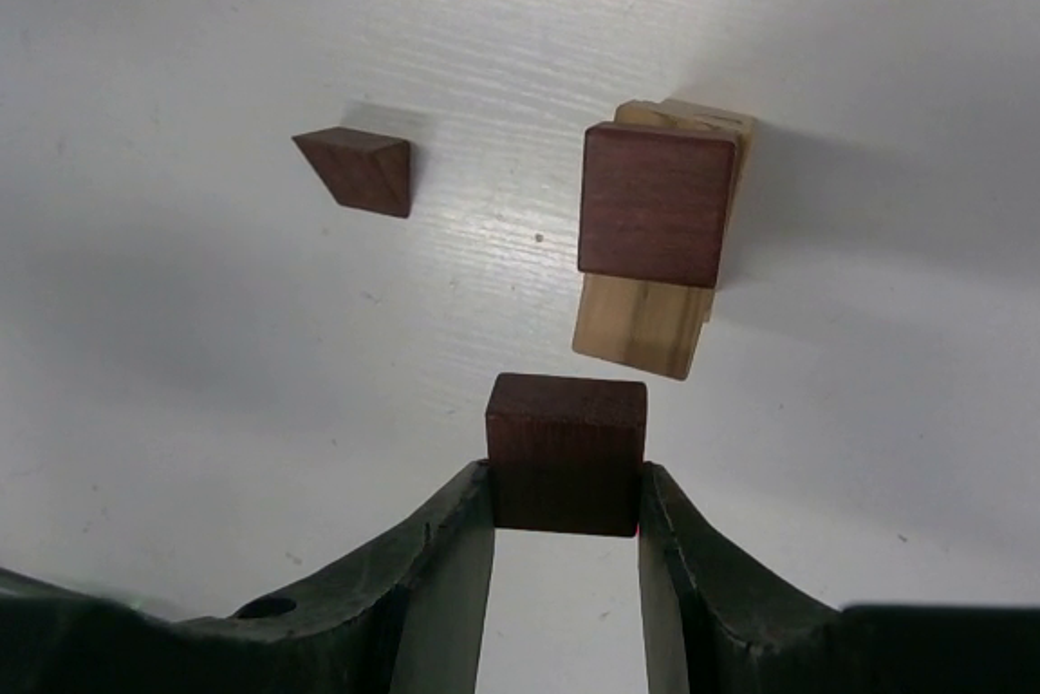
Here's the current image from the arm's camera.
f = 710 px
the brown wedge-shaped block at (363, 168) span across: 0.034 metres.
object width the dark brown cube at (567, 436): 0.030 metres.
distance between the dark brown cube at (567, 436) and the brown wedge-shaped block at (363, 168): 0.154 metres.
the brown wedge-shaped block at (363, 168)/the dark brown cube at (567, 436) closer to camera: The dark brown cube.
